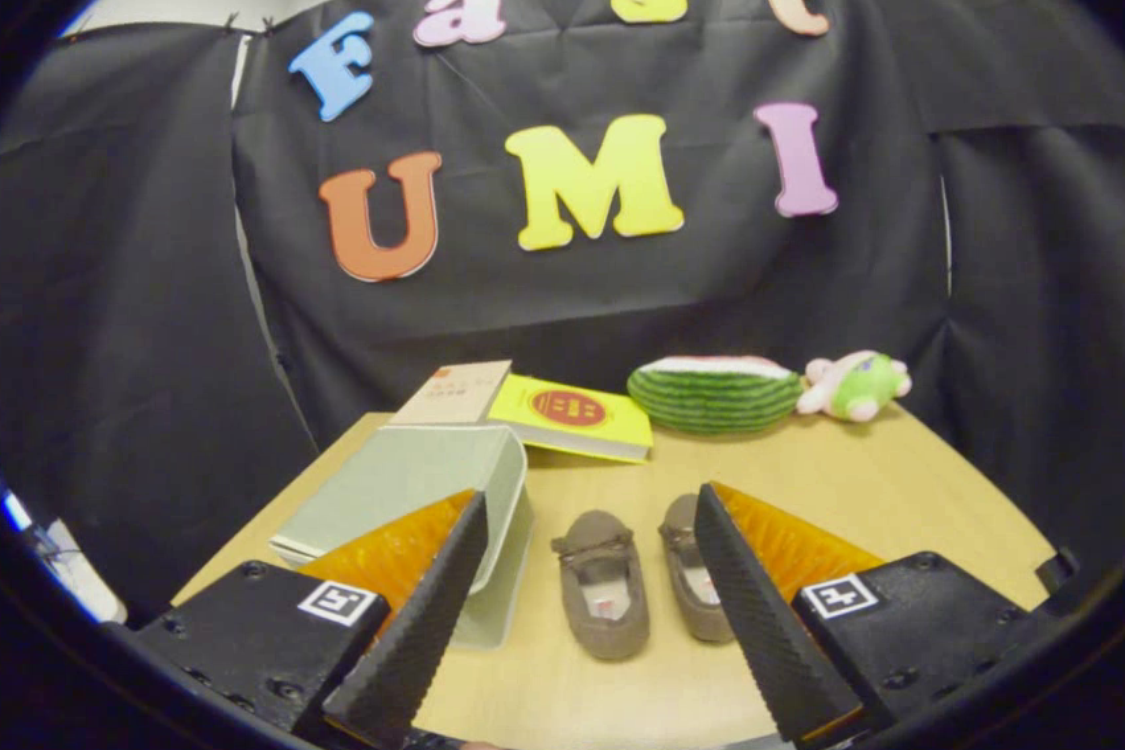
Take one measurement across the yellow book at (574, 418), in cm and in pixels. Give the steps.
Real size ≈ 27.0 cm
Edge pixels: (492, 403), (650, 433)
Size in the image = sqrt((650 - 492)^2 + (433 - 403)^2) = 161 px
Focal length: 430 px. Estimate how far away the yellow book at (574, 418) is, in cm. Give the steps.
Depth = focal length * real size / size in the image = 430 * 27.0 / 161 = 72.1 cm
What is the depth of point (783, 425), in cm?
70.6
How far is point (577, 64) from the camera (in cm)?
80.2
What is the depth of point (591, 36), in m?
0.781
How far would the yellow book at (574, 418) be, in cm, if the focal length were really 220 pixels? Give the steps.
Depth = focal length * real size / size in the image = 220 * 27.0 / 161 = 36.9 cm
